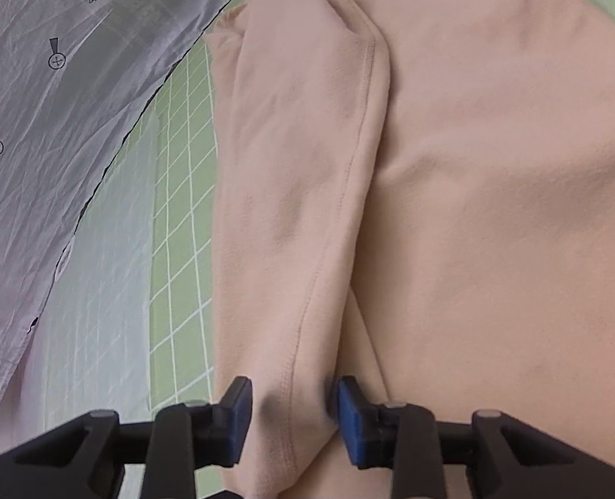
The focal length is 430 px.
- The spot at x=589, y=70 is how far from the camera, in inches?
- The camera is 5.3 in from the spot at x=589, y=70.
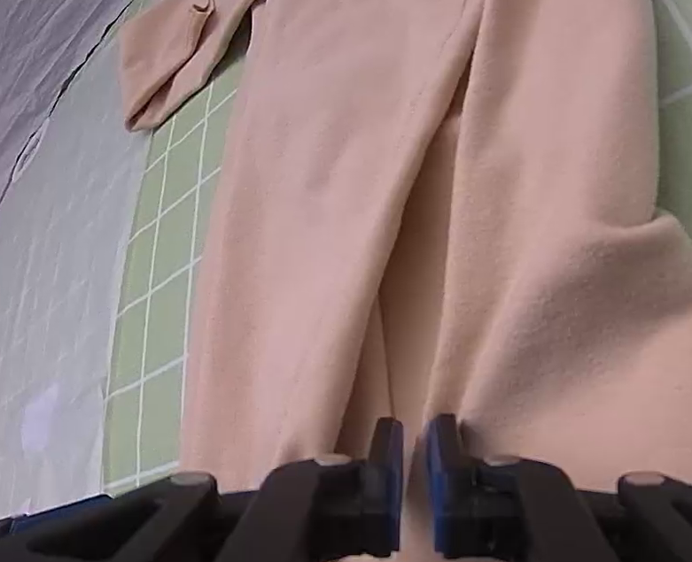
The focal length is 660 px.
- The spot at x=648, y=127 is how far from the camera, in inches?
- The camera is 5.5 in from the spot at x=648, y=127.
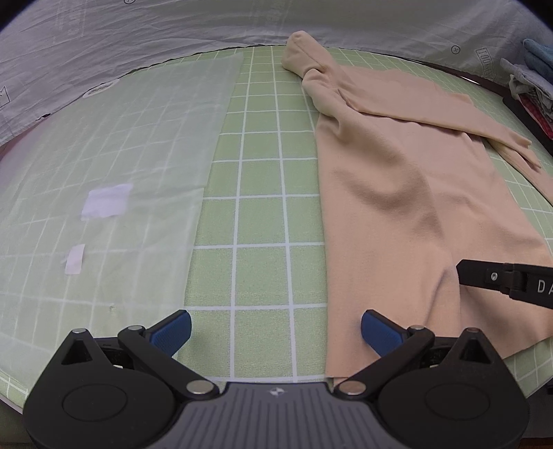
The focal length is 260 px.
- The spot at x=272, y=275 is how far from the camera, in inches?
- The camera is 7.0 in from the spot at x=272, y=275.
